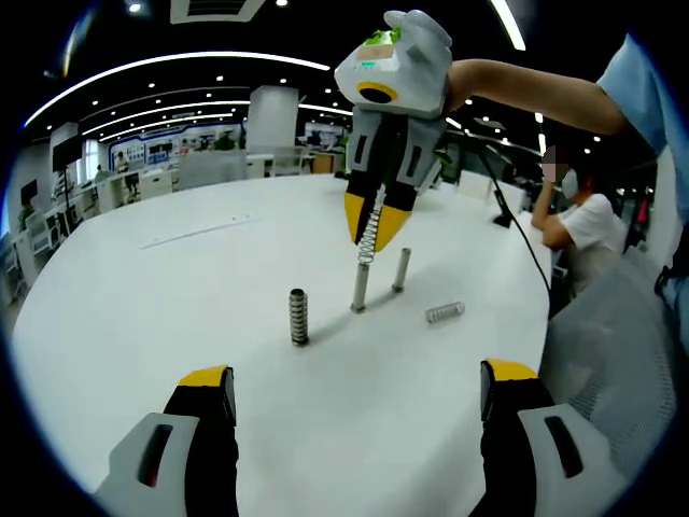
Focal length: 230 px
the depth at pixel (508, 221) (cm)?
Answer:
About 73.7 centimetres.
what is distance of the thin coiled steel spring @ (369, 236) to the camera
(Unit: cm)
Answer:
That's 21.7 centimetres.
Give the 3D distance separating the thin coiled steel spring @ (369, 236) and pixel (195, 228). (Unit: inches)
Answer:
My estimate is 16.7 inches.
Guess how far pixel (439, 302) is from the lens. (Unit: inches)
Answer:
Estimated at 11.4 inches.
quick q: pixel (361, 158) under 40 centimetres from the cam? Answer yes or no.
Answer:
yes
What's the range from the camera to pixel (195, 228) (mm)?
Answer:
Pixel (195, 228) sits about 418 millimetres away.
